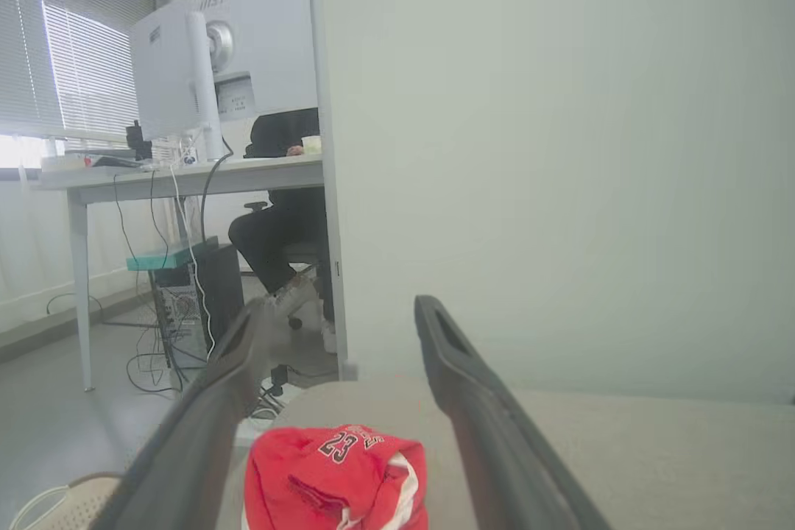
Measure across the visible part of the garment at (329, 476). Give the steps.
Actual size ≈ 18.9 cm
Endpoints: (244, 476), (426, 476)
Apparent size = 426 - 244 = 182 px
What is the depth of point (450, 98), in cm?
73.2
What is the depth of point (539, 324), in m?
0.791
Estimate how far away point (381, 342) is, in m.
0.916
